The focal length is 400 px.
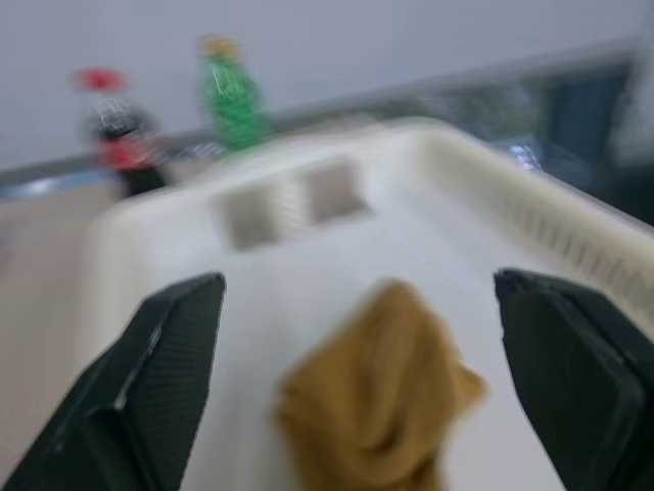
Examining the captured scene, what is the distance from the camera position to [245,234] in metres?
0.314

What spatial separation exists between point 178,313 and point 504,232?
23.2 centimetres

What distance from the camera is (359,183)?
1.073ft

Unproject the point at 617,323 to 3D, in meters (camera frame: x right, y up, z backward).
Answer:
(0.049, -0.013, -0.066)

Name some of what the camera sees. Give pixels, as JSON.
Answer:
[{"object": "basket", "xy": [337, 247]}]

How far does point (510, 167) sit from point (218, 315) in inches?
8.50

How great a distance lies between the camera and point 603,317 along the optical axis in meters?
0.068

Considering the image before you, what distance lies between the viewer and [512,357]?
9.1 centimetres

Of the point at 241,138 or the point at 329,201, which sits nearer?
the point at 329,201

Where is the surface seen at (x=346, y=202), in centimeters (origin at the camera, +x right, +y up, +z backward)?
(2.1, 3.6, -33.2)

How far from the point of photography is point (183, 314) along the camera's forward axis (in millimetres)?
76

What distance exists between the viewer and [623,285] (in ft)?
0.654

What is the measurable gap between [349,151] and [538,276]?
0.810ft

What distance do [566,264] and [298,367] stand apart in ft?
0.523

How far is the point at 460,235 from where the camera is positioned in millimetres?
276

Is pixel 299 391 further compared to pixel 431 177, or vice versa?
pixel 431 177

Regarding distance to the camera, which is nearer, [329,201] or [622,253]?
[622,253]

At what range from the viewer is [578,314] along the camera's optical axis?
7.0 cm
